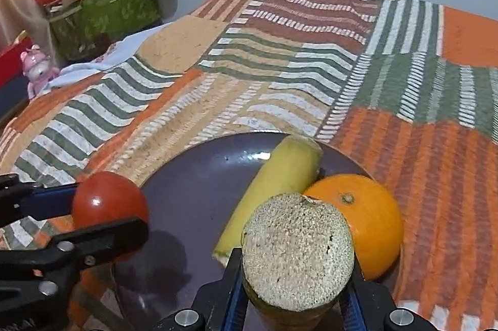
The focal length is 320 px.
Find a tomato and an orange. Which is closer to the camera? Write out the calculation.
Tomato: at (105, 197), depth ≈ 14.0 cm
Orange: at (368, 206), depth ≈ 16.4 cm
Compare the depths: 14.0 < 16.4
Answer: tomato
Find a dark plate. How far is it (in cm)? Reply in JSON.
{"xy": [193, 195], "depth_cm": 23.3}
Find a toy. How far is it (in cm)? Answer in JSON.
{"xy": [37, 67], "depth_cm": 65.9}
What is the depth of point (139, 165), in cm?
26.7
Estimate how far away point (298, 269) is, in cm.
8.7
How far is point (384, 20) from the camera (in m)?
0.42
